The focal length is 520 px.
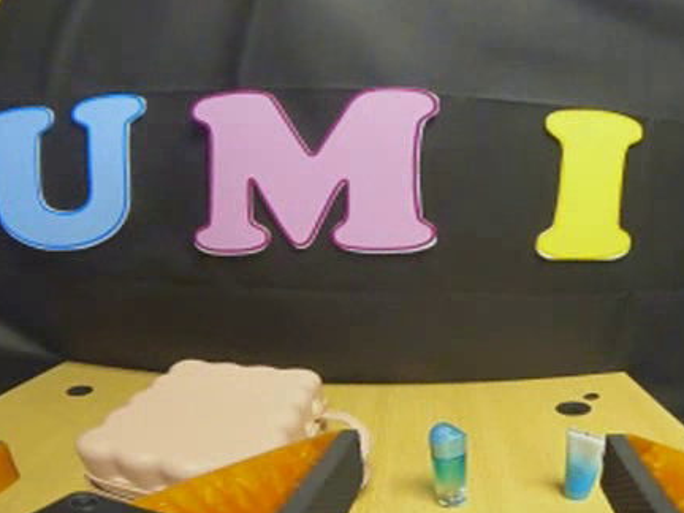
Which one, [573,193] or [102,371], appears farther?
[102,371]

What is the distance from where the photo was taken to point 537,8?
67.9cm

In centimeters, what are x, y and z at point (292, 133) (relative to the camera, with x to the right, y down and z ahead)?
(-8.0, -20.3, 72.5)

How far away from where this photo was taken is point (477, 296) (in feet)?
2.547

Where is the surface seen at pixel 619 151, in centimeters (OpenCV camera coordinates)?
(44.3, -19.9, 70.7)

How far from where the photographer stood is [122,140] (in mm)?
738

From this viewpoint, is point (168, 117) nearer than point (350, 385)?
Yes

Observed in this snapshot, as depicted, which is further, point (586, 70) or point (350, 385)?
point (350, 385)

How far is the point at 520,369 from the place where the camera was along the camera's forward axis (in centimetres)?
81.5

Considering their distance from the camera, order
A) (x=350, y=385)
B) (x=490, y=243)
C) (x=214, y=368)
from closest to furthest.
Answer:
1. (x=214, y=368)
2. (x=490, y=243)
3. (x=350, y=385)

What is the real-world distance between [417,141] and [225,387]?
1.555ft

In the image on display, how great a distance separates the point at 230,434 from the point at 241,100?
520mm

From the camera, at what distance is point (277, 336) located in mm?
818

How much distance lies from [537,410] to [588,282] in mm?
258

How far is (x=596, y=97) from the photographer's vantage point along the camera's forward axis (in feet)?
2.284

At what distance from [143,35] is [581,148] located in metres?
0.755

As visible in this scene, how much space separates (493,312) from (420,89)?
420 millimetres

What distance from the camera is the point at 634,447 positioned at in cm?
11.4

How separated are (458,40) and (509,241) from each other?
372mm

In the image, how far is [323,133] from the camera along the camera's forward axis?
2.390 feet

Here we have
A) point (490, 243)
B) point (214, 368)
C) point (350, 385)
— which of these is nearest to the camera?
point (214, 368)

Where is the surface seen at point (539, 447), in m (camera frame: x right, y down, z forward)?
(0.254, 0.301, 0.602)

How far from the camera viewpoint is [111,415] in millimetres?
502
